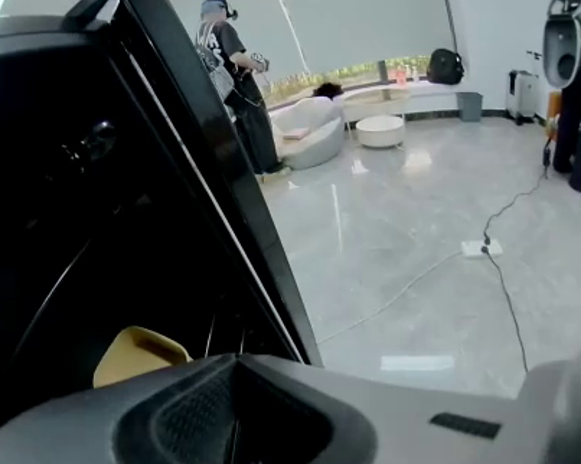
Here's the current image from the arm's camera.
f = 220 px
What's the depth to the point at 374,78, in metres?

About 2.335 metres.

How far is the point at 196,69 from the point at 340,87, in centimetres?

About 274.9 centimetres.

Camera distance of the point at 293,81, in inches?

About 94.4 inches.

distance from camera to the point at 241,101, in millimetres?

About 1457 millimetres.

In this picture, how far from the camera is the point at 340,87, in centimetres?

About 235.4 centimetres.

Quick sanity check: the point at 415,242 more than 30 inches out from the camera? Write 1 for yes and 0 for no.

1

